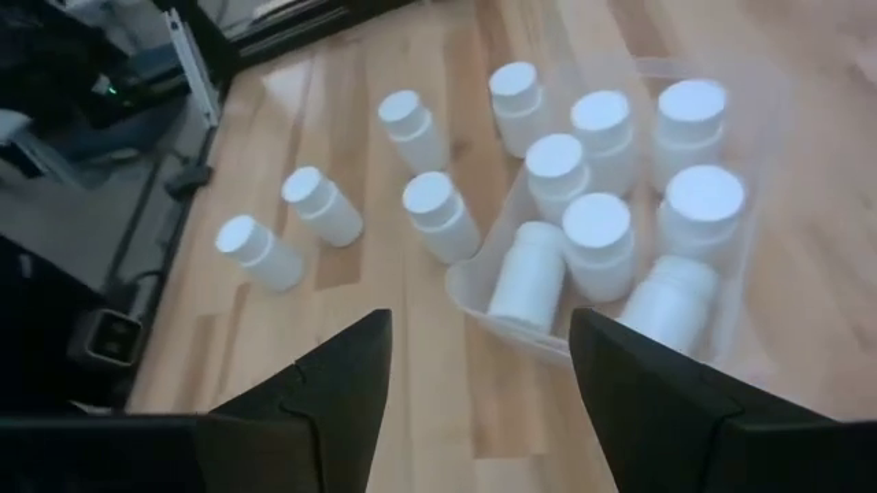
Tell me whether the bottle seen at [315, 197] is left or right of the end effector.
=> left
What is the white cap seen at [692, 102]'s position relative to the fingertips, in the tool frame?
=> 13.8 cm to the right / 4.6 cm up / 17.9 cm forward
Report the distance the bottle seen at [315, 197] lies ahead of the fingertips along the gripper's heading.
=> 24.8 cm
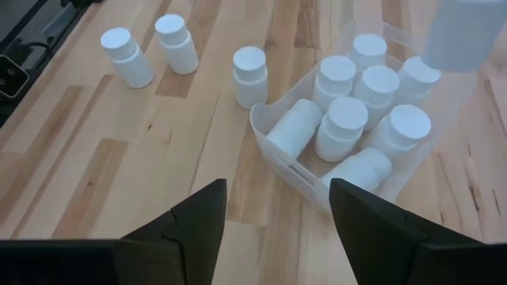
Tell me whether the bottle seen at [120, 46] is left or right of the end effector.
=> left
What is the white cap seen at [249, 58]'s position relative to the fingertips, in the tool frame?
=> 1.7 cm to the left / 4.4 cm up / 19.7 cm forward
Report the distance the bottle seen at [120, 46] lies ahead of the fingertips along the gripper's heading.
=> 22.2 cm
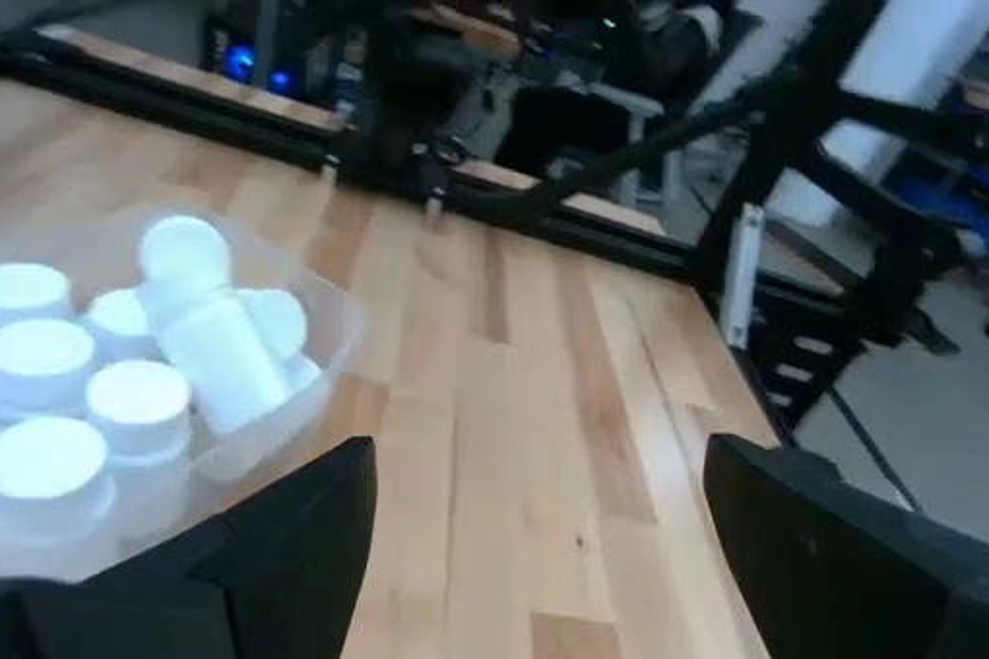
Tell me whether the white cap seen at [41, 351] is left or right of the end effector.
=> left
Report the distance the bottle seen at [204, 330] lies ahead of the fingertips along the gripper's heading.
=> 14.9 cm
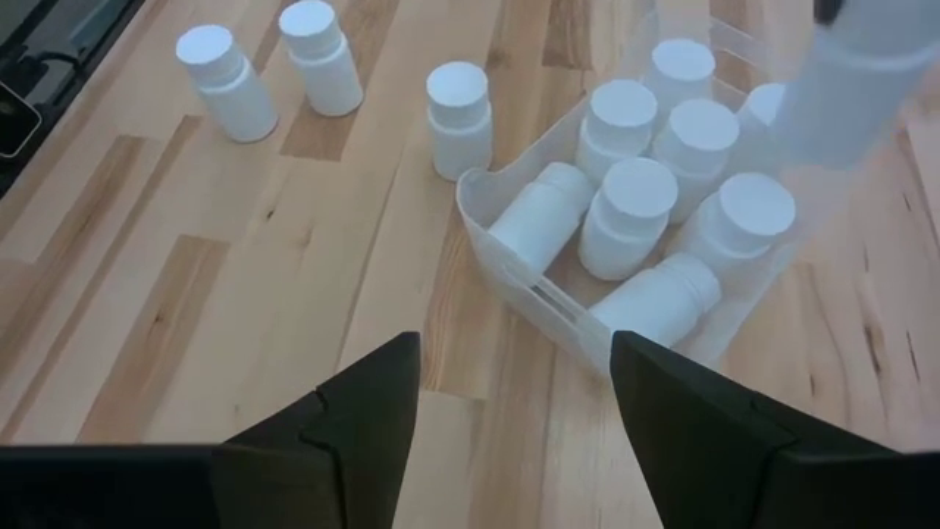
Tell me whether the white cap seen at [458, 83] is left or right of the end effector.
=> left
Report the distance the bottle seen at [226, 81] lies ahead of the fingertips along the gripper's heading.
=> 23.2 cm
